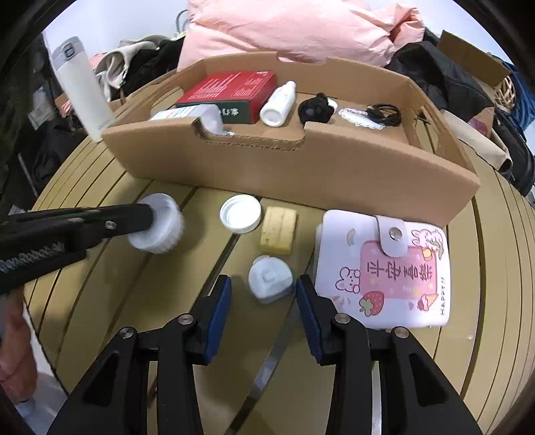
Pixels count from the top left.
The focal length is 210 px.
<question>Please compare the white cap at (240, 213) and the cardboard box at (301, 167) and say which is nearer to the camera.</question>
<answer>the cardboard box</answer>
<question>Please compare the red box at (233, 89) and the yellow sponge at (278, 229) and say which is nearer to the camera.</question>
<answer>the yellow sponge</answer>
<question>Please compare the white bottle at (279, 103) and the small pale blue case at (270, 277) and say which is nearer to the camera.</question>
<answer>the small pale blue case</answer>
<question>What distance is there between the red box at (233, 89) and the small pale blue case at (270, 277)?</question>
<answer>21.0 centimeters</answer>
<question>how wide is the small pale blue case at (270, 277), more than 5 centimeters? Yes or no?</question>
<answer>no</answer>
